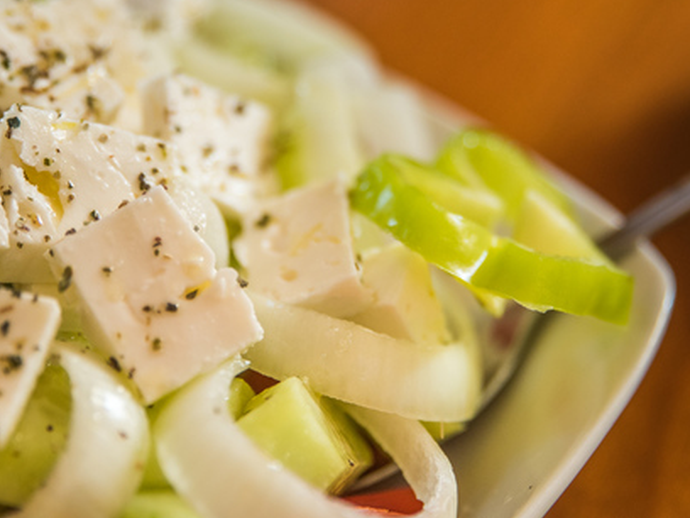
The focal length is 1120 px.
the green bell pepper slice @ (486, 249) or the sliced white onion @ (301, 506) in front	The sliced white onion.
